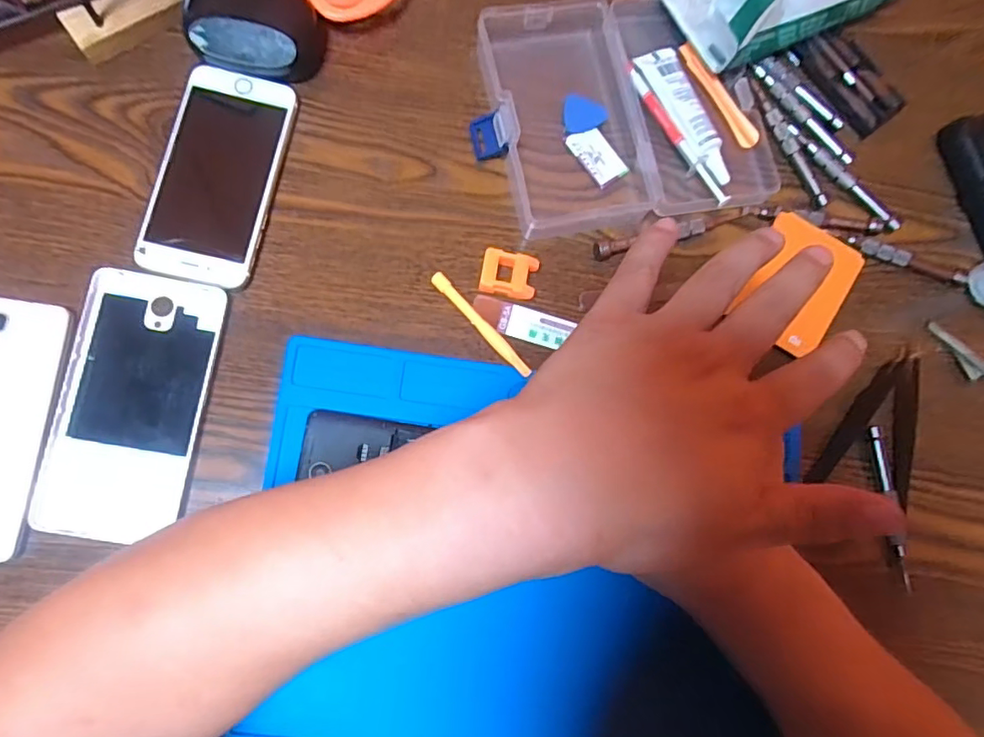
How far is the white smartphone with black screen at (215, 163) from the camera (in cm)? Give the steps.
Edges: (243, 74), (184, 280)
Actual size parallel to the image plane: about 13.0 cm
Size in the image = sqrt((243 - 184)^2 + (280 - 74)^2) = 214 px
Focal length: about 570 px
Depth = focal length * actual size / size in the image = 570 * 13.0 / 214 = 34.6 cm
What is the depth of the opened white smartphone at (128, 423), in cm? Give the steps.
Edges: (161, 276), (101, 542)
Actual size parallel to the image plane: about 15.6 cm
Size in the image = sqrt((161 - 101)^2 + (542 - 276)^2) = 273 px
Depth = focal length * actual size / size in the image = 570 * 15.6 / 273 = 32.6 cm
